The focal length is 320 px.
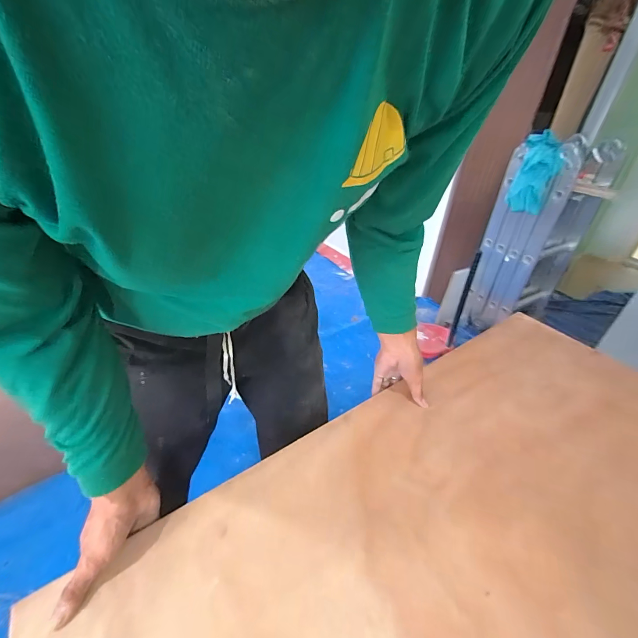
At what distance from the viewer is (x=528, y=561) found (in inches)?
17.26

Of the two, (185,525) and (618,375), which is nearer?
(185,525)

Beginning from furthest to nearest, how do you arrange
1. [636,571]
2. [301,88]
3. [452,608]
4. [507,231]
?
[507,231] > [636,571] > [452,608] > [301,88]

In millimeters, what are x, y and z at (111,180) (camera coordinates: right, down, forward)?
(-108, -72, 168)

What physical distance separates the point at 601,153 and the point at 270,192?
1747 millimetres

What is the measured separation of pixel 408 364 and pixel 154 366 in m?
0.429

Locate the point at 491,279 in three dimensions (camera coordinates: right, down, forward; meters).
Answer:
(0.857, -0.195, 1.628)

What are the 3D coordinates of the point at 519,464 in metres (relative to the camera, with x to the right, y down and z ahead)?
(0.340, 0.247, 0.553)

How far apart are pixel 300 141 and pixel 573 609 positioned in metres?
0.605

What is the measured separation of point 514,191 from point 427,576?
4.672 feet

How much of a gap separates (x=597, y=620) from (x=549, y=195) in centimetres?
134.9

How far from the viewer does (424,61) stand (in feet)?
0.684

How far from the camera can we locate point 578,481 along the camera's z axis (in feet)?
1.743

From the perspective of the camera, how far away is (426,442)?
57.1 centimetres

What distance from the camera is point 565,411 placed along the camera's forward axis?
63.7 cm

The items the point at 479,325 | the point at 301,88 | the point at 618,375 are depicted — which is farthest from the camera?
the point at 479,325

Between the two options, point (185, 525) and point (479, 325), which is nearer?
point (185, 525)

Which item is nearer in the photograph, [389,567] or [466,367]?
[389,567]

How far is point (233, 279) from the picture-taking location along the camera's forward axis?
32.1 centimetres

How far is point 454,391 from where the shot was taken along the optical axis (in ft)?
2.263

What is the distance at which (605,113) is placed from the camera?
1.627 m

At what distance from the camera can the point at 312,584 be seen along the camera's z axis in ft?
1.347

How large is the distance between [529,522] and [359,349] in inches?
49.42
